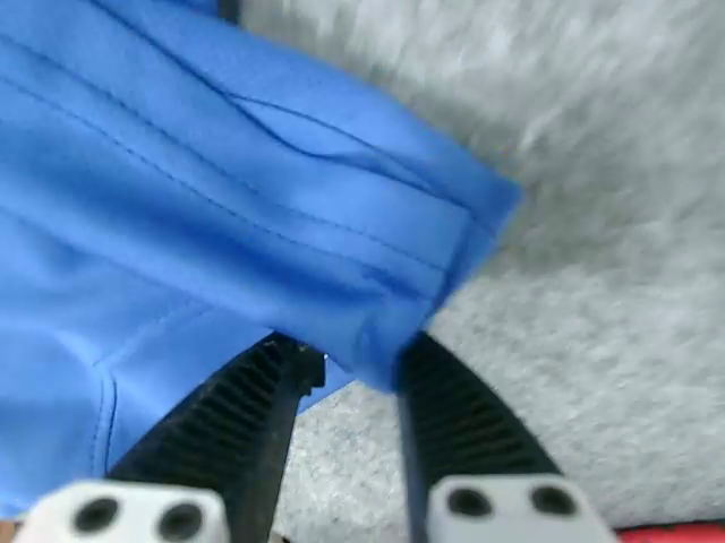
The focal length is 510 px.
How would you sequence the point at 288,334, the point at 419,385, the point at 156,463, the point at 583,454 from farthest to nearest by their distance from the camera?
1. the point at 583,454
2. the point at 288,334
3. the point at 419,385
4. the point at 156,463

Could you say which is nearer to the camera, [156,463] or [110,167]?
[156,463]

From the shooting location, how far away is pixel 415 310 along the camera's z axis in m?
0.128

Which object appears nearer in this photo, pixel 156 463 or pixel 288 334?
pixel 156 463

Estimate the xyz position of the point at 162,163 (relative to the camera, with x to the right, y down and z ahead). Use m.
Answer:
(-0.043, -0.022, 0.115)

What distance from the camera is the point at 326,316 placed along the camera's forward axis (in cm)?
12.7

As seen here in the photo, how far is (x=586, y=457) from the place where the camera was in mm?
189

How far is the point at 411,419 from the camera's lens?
0.097m

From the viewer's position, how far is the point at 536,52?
101mm

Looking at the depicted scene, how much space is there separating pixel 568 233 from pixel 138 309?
0.379 ft

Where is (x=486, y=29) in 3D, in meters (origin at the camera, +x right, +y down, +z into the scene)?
(0.025, -0.045, 0.099)

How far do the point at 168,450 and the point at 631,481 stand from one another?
0.184m

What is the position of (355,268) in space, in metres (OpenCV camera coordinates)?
(0.000, 0.001, 0.128)

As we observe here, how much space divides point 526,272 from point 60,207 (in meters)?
0.113

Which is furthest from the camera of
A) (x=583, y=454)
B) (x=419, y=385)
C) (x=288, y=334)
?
(x=583, y=454)

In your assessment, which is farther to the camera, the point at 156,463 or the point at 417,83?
the point at 417,83

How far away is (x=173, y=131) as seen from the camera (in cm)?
11.2

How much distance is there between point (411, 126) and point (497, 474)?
6.9 centimetres

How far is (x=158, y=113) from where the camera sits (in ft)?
0.359

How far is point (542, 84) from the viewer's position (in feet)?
0.342

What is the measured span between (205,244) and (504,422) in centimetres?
7.7

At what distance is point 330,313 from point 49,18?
0.084m

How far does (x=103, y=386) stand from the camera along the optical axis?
160 mm
